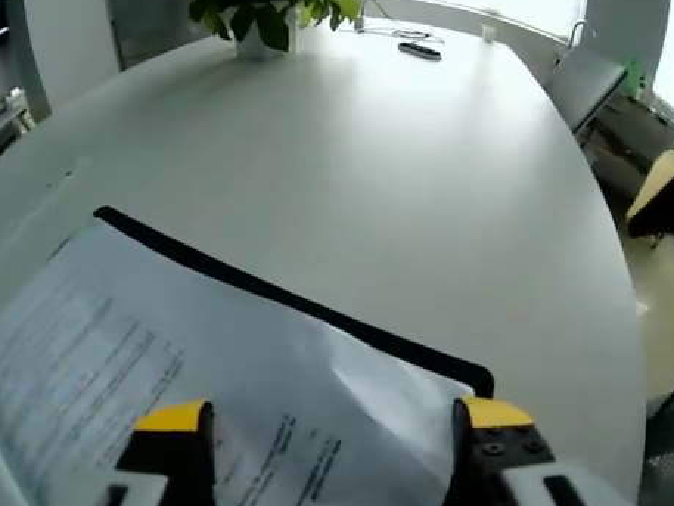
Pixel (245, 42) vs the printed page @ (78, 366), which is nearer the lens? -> The printed page @ (78, 366).
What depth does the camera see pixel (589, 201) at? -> Roughly 24.1 centimeters.
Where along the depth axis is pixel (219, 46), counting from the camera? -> Roughly 73.8 centimeters.
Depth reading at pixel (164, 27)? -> Roughly 195.1 centimeters.
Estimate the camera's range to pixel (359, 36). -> Roughly 75.5 centimeters.
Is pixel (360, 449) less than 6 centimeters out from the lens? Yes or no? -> No.
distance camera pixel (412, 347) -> Roughly 14.5 centimeters.
